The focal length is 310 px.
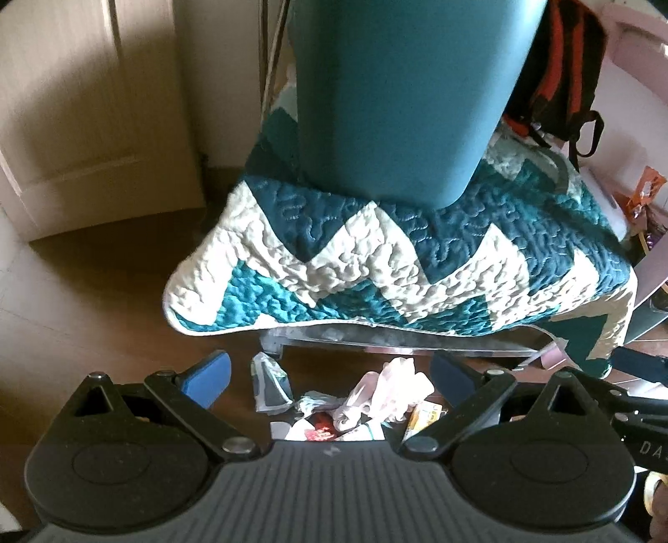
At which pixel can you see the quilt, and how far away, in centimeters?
(418, 259), 31.3 centimeters

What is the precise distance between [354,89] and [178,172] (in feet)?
2.188

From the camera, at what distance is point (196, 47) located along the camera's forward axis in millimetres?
534

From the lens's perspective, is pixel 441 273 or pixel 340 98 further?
pixel 441 273

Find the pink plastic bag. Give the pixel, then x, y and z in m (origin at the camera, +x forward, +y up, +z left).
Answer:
(390, 395), at (0.515, -0.202, -0.105)

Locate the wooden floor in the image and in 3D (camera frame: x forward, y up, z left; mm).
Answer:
(105,293), at (672, -36, 593)

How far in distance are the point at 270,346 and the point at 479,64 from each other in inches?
21.20

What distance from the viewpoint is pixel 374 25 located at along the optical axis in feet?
0.568

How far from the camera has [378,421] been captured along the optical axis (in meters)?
0.513

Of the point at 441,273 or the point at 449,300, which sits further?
the point at 449,300

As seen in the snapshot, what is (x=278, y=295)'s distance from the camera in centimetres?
38.7

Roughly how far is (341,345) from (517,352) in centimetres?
35.7

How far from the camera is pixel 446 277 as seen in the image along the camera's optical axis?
1.081 ft

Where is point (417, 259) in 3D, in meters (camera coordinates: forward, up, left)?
(0.313, 0.020, -0.089)

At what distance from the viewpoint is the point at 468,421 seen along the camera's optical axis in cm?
6.7

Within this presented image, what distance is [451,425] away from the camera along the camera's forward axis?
0.067m

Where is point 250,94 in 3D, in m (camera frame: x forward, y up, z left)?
(0.656, 0.451, 0.196)

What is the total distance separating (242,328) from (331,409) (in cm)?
23.2

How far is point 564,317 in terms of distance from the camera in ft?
1.396

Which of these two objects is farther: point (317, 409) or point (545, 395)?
point (317, 409)
